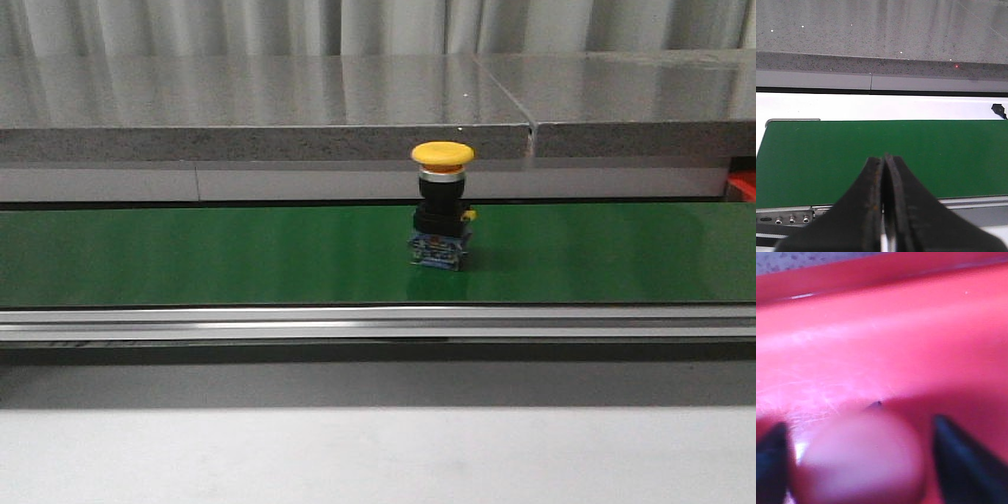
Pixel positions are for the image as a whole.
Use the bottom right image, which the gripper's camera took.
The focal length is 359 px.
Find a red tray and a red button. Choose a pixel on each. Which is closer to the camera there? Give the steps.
Red tray: pixel (919, 342), depth ~ 17.4 cm
Red button: pixel (859, 469), depth ~ 9.2 cm
Comparison: 9.2 < 17.4
Closer: red button
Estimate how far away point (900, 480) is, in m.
0.09
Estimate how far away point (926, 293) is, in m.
0.18
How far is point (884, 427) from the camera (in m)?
0.10
